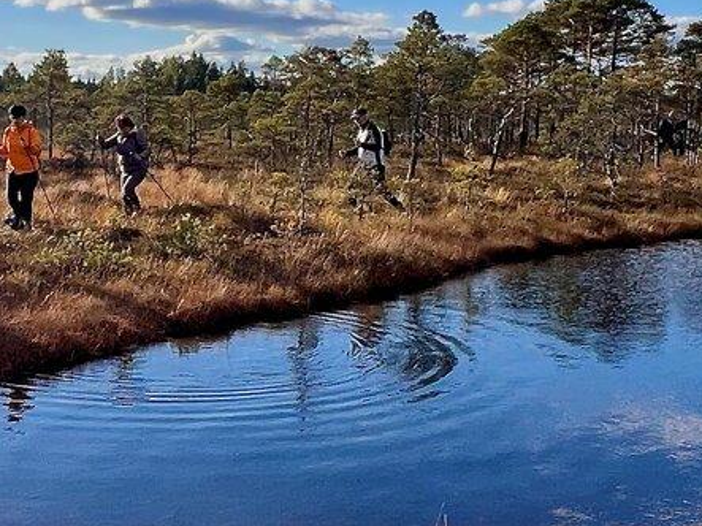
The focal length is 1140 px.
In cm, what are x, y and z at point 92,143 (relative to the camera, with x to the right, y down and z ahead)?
(-1257, -568, 5270)

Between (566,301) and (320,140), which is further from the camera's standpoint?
(320,140)

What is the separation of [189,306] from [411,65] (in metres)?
25.1

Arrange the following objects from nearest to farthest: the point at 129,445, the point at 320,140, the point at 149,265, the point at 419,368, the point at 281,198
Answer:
the point at 129,445, the point at 419,368, the point at 149,265, the point at 281,198, the point at 320,140

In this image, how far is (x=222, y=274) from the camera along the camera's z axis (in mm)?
16196

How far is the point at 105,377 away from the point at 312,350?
2760mm

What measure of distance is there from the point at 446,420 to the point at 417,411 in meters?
0.36

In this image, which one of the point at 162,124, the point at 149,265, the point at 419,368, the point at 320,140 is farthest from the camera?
the point at 162,124

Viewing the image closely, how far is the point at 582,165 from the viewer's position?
3808 centimetres

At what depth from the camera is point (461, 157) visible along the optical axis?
50628 mm

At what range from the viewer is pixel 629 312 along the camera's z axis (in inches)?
692

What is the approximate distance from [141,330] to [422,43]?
27.7 meters

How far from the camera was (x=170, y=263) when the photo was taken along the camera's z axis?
1617 centimetres

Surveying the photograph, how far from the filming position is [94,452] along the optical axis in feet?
30.2

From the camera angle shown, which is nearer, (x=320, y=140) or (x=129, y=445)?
(x=129, y=445)

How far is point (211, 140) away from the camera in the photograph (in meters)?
55.7

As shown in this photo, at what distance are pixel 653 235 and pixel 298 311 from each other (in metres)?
14.0

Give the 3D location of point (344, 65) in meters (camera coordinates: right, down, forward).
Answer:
(-0.50, -6.09, 35.42)

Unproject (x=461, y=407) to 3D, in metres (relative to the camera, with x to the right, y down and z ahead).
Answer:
(0.91, 1.35, 11.31)

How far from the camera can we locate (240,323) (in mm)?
14961

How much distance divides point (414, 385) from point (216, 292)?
394 cm

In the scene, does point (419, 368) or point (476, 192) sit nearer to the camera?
point (419, 368)

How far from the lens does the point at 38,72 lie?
48.0 meters
